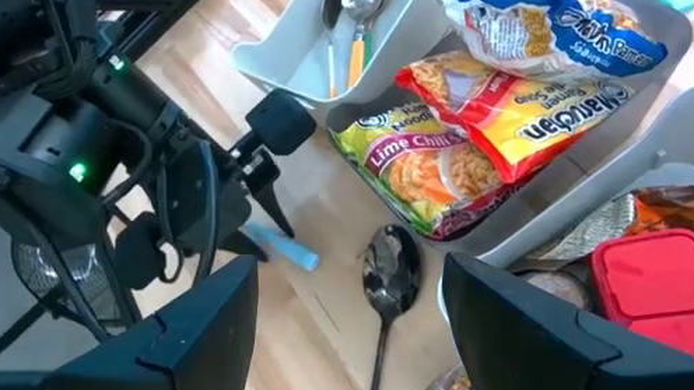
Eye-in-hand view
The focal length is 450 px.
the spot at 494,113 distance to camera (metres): 0.28
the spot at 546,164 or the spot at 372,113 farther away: spot at 372,113
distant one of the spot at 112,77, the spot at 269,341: spot at 269,341
